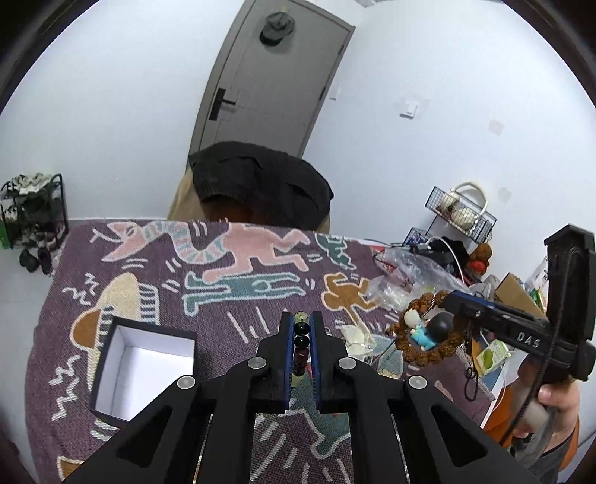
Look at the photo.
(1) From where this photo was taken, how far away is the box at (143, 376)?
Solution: 19.7 centimeters
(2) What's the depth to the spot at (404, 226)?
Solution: 102.3 centimeters
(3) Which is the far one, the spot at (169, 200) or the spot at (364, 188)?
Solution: the spot at (169, 200)
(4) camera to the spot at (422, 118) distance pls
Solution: 86.0 centimeters
